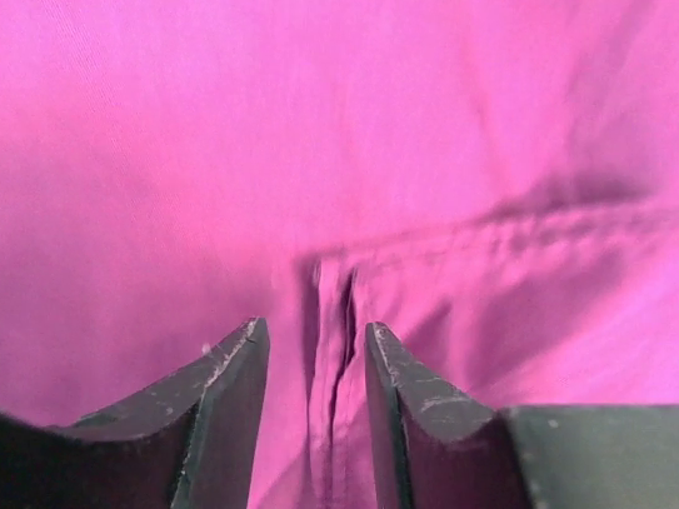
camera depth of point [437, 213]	7.8 in
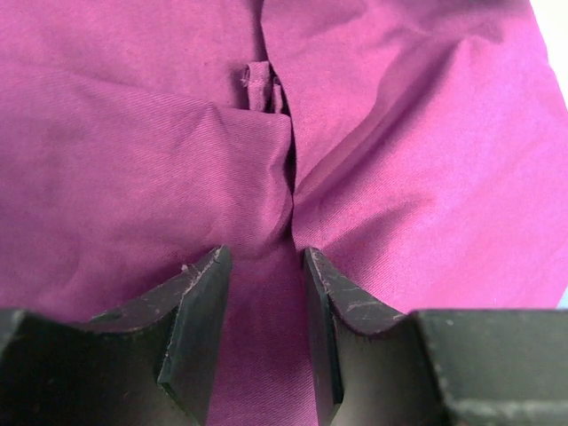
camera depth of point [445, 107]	6.2 in
